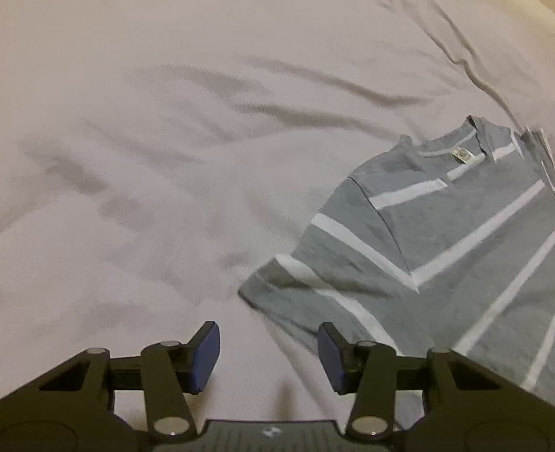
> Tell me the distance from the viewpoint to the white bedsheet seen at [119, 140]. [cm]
It's about 25.6 centimetres away.
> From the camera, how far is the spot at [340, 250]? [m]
Depth: 0.271 metres.
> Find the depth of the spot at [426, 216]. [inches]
Approximately 12.6 inches.
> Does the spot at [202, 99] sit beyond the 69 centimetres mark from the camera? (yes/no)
No.
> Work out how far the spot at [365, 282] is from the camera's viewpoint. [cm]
Approximately 26.1 centimetres.
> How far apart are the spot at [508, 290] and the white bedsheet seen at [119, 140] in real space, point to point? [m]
roughly 0.406 metres
